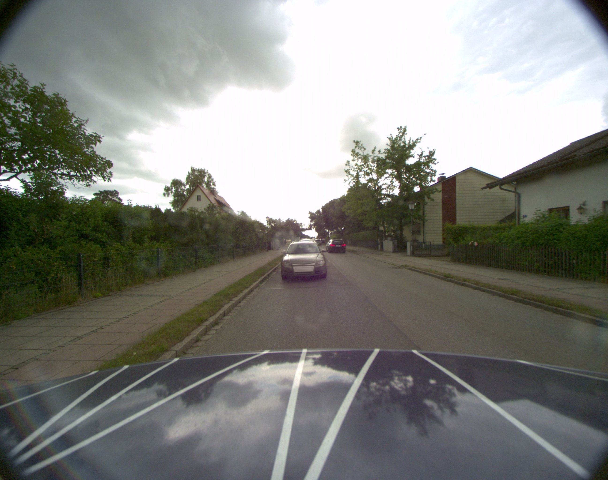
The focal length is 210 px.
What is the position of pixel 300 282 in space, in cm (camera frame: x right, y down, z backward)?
(-19, 153, -811)

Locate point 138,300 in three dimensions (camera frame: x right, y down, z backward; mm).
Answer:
(-4283, 1498, -5501)

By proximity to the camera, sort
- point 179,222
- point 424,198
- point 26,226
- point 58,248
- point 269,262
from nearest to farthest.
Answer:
point 26,226, point 58,248, point 179,222, point 269,262, point 424,198

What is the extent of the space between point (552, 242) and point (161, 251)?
45.1 ft

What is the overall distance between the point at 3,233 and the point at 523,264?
15.0m

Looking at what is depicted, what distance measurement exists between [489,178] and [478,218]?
4282 mm

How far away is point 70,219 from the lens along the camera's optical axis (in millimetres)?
6216

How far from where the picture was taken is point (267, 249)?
26.1 metres

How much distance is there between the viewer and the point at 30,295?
161 inches

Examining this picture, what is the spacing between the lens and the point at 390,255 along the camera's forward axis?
18842mm

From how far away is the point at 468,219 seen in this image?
22774 mm

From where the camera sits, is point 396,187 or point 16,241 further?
point 396,187

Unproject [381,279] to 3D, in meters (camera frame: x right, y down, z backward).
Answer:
(3.03, 1.46, -8.44)

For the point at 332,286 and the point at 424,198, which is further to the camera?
the point at 424,198

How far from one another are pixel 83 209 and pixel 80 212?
0.40ft

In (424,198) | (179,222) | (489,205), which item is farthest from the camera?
(489,205)

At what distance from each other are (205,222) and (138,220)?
15.0 feet

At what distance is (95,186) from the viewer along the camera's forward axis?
4.37 meters

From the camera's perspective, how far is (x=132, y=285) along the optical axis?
6300mm

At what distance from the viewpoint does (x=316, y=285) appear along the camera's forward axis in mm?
7546

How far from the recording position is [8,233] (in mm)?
5322

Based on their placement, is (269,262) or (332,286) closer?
(332,286)

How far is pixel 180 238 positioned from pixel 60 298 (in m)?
5.43
